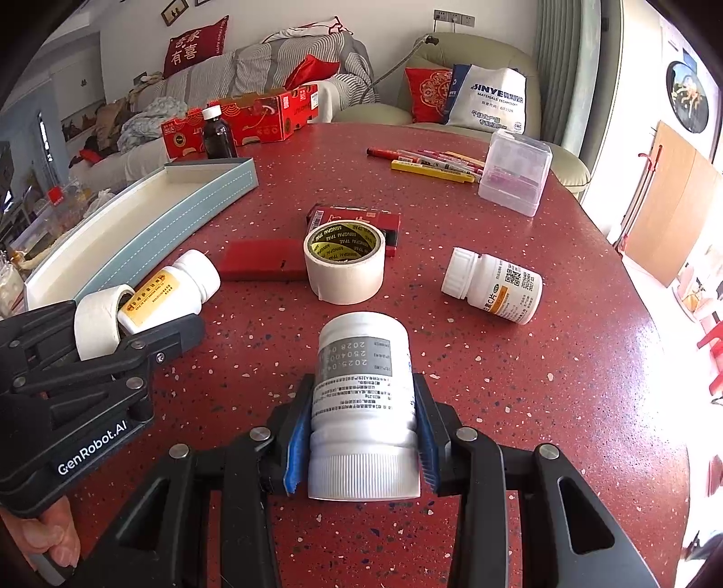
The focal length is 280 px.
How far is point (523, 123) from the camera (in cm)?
79.5
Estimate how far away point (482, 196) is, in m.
0.27
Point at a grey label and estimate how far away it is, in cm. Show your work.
Pixel: (347, 356)
Edge pixels: (317, 363), (390, 354)
Size in pixels = √((390 − 317)² + (363 − 354)²) = 74 px
True size ≈ 2.8 cm
Depth = focal length × true size ÷ size in pixels = 280 × 2.8 ÷ 74 = 10.6 cm
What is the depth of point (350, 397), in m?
0.09
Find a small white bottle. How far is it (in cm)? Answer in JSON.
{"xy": [498, 286], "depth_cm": 14.0}
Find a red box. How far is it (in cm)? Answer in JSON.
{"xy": [387, 221], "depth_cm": 19.6}
